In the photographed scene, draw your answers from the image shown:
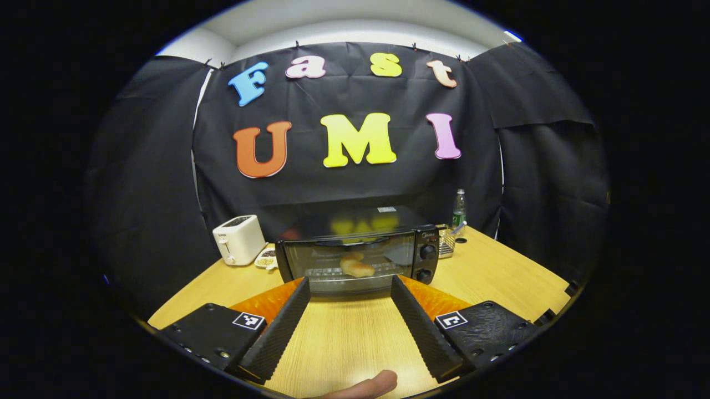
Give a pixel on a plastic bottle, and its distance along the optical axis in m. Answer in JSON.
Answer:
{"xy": [459, 209], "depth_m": 0.573}

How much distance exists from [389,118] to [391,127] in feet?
0.176

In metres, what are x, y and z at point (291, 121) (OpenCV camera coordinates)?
(-0.286, -0.441, 0.714)

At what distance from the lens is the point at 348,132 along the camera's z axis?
0.739 meters

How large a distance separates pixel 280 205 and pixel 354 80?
797 mm

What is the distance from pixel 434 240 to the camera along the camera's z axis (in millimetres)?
304

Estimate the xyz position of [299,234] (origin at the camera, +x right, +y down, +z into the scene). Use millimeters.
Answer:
(-105, 69, 335)

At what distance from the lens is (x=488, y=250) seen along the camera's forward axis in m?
0.455

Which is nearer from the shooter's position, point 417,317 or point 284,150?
point 417,317

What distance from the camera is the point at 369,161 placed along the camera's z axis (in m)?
0.765

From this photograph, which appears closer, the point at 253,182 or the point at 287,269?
the point at 287,269

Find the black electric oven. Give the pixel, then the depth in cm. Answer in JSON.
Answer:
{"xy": [358, 249], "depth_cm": 31.7}

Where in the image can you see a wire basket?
[450, 239]

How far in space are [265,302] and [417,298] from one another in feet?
0.344

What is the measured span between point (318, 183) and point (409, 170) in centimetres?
41.7

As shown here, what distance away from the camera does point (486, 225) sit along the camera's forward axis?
0.795 m

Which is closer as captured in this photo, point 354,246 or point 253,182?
point 354,246

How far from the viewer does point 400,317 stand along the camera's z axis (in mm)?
274

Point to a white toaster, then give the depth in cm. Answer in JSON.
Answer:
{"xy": [238, 239], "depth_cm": 46.8}

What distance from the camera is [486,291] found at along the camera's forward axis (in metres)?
0.278

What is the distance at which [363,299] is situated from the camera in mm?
345
